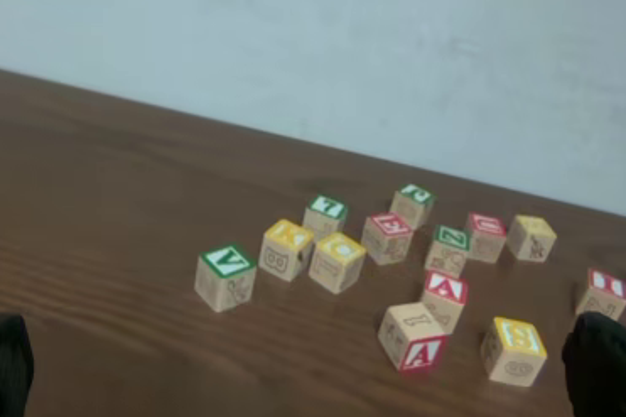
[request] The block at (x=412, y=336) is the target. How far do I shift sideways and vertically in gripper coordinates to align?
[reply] The alignment correction needed for the block at (x=412, y=336) in the gripper's own frame is 7.5 centimeters right and 18.6 centimeters down.
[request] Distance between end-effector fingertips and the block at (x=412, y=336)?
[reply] I'd put it at 27.5 centimeters.
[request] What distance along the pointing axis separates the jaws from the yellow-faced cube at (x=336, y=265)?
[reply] 25.7 centimeters forward.
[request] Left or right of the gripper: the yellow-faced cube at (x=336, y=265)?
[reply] Right!
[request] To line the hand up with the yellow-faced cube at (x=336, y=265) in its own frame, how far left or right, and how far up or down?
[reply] Move the gripper 3.1 centimeters right and 18.3 centimeters down.
